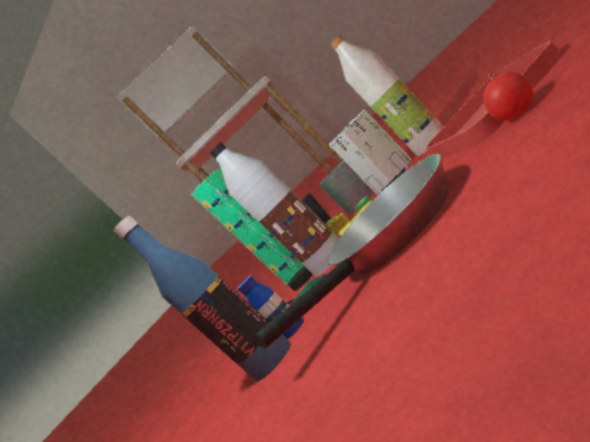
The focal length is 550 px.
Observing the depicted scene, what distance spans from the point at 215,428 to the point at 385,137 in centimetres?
71.2

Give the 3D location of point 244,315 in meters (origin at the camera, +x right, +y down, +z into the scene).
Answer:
(-0.072, 0.136, 0.805)

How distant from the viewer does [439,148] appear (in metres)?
0.974

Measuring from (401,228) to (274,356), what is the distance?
0.266m

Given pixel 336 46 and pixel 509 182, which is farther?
pixel 336 46

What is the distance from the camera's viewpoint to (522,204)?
1.752ft

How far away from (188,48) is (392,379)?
2.037m

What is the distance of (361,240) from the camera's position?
921mm

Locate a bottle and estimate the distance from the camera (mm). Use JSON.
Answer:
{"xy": [277, 209], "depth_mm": 1030}

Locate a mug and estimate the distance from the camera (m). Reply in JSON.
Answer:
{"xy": [345, 188], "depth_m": 1.280}

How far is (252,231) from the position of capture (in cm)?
122.6

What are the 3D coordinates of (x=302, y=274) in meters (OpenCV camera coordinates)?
(0.017, 0.107, 1.112)

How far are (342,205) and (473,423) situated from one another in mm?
986

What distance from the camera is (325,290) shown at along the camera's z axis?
0.733 metres

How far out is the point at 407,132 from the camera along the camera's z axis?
46.48 inches

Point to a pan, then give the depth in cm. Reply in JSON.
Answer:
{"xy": [366, 231], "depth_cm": 93.1}

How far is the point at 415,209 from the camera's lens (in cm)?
72.4

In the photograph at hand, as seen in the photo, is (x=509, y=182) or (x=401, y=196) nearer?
(x=509, y=182)

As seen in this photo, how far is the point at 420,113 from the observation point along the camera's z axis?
1168 millimetres

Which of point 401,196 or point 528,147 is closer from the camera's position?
point 528,147
